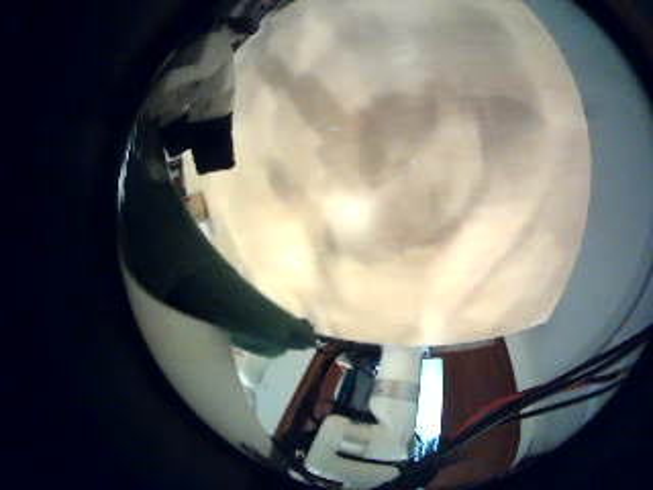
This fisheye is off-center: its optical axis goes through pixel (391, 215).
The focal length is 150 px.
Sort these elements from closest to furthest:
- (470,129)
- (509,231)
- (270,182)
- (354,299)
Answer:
1. (470,129)
2. (509,231)
3. (270,182)
4. (354,299)

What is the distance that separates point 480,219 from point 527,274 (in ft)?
0.43

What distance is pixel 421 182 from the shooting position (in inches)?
6.39

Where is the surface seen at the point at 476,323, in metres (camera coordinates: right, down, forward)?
(0.152, 0.195, 0.218)

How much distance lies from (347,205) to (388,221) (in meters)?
0.06

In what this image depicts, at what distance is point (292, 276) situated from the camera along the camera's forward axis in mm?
260

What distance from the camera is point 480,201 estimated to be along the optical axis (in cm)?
15.6

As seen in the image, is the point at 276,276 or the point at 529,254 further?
the point at 276,276

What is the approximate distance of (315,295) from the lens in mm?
262

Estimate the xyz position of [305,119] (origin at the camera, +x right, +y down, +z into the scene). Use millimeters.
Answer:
(-112, -124, 159)

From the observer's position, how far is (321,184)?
18.4cm

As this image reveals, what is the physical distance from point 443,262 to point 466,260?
0.097 ft

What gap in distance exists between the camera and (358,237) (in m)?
0.20

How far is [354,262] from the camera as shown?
0.21 m

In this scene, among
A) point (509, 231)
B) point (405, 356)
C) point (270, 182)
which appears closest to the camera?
point (509, 231)

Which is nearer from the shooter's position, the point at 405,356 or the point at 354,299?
the point at 354,299

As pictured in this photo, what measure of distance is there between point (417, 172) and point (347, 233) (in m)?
0.12

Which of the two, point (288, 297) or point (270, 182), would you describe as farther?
point (288, 297)

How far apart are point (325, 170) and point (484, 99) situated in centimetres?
20.1

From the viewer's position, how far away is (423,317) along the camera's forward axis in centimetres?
22.9

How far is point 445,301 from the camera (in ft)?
0.69

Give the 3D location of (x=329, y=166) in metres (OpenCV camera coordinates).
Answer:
(-0.077, -0.060, 0.174)

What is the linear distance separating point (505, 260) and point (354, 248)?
208mm
